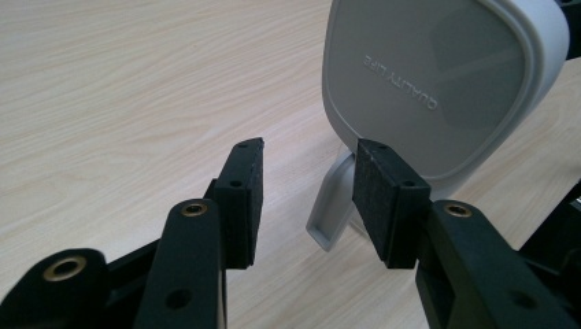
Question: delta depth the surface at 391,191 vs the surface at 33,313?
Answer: by 32 mm

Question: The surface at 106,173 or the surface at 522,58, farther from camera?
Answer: It would be the surface at 106,173.

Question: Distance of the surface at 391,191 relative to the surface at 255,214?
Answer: They're about 40 mm apart.

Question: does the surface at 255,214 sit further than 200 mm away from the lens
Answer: No.

